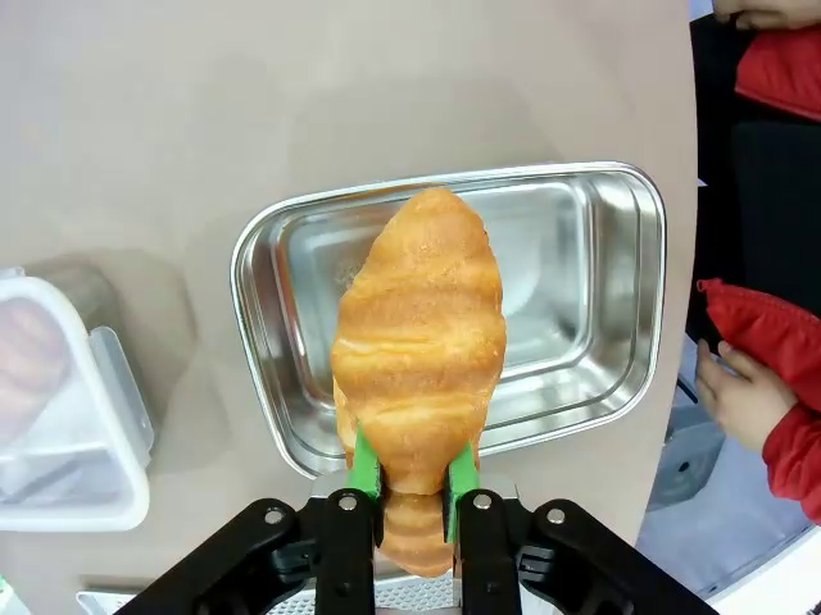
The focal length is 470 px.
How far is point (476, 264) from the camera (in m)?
0.12
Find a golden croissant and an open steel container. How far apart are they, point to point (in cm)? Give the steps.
Golden croissant: pixel (420, 335), depth ≈ 12.0 cm
Open steel container: pixel (565, 295), depth ≈ 24.5 cm
Difference in the image plane ≈ 8.3 cm
Depth difference = 24.5 - 12.0 = 12.5 cm
Straight-line distance = sqrt(difference in the image plane^2 + depth difference^2) = sqrt(8.3^2 + 12.5^2) = 15.0 cm
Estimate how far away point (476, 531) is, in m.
0.09
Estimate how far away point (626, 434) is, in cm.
29.6
